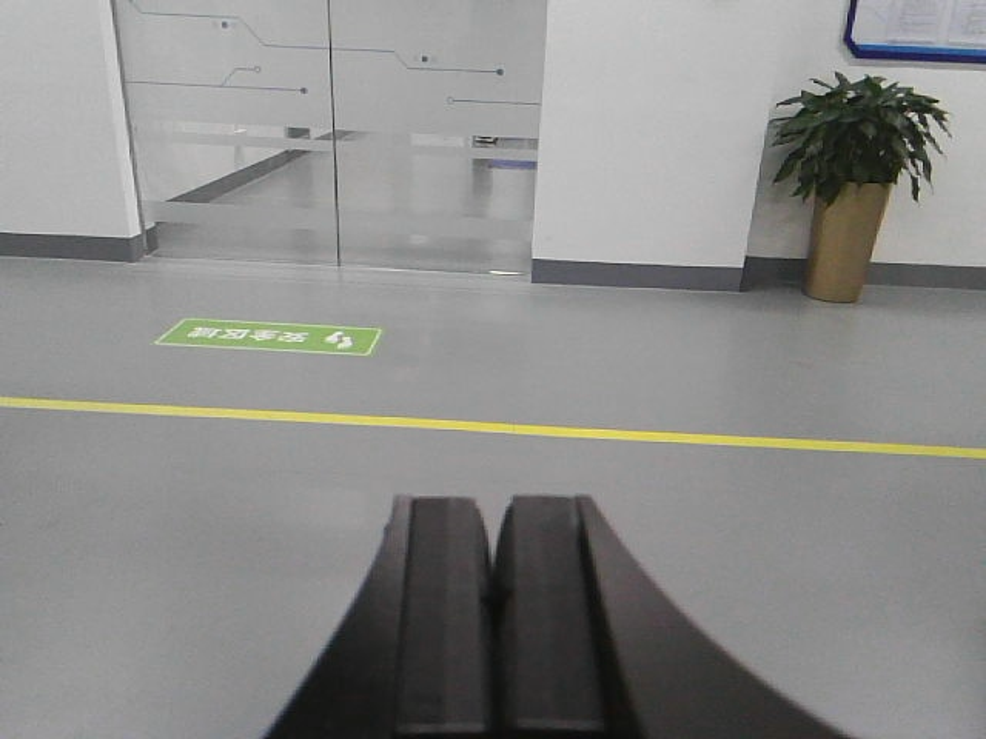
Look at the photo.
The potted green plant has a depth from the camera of three hundred ten centimetres.
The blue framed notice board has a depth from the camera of three hundred thirty-one centimetres.
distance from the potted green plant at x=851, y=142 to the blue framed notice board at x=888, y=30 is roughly sixty-four centimetres
